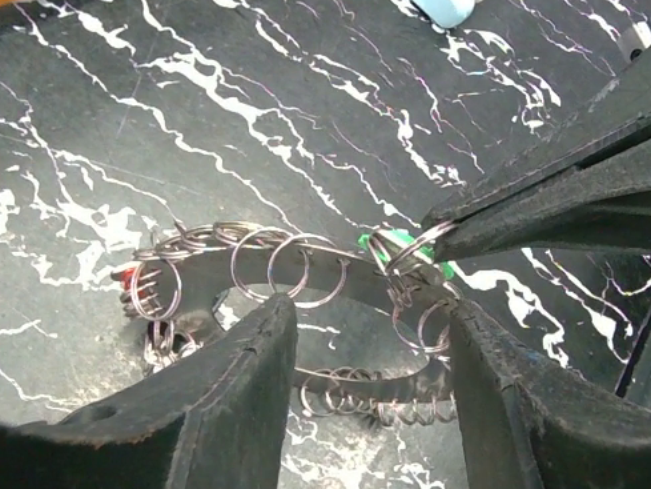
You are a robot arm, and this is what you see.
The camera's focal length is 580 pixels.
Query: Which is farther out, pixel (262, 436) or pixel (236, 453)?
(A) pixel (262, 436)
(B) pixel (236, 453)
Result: A
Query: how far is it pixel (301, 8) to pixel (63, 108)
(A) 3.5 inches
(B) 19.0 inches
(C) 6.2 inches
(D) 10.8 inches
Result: C
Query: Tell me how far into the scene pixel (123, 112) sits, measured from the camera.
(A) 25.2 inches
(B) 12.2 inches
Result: B
